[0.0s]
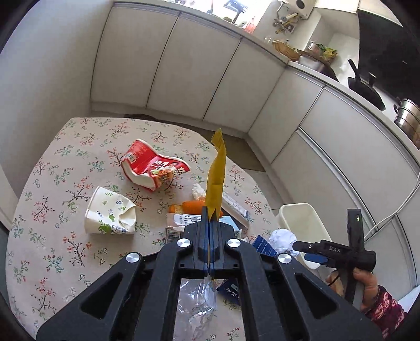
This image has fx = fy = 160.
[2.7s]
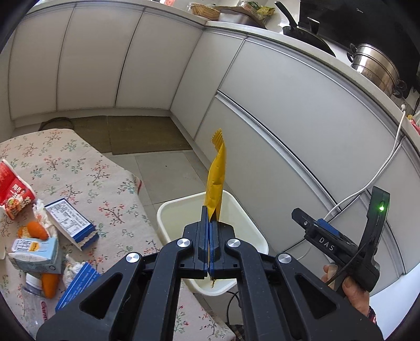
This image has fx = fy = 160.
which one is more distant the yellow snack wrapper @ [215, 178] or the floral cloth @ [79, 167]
The floral cloth
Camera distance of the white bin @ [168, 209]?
34.3 cm
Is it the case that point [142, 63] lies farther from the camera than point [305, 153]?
Yep
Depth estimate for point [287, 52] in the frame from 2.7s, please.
42.5 cm
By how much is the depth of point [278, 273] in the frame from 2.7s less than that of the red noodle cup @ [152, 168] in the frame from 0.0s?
23.3 cm
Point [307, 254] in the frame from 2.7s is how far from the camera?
46.1 cm
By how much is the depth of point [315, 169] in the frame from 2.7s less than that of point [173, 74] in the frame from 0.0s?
37.6 cm
